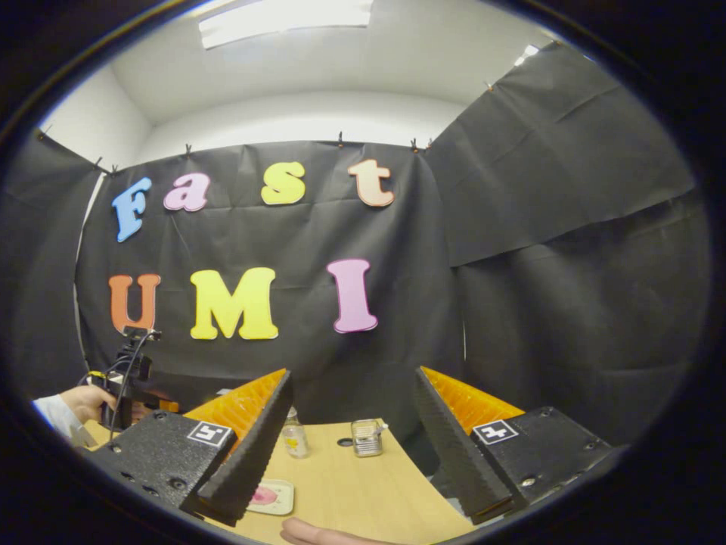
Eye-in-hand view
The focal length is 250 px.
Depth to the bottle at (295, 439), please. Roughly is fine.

0.46 m.

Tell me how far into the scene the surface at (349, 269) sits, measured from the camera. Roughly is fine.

The camera is 0.91 m from the surface at (349, 269).

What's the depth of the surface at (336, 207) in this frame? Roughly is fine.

0.95 m from the camera.

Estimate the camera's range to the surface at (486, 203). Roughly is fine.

0.79 m.

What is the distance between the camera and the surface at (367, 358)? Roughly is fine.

Approximately 0.86 m.

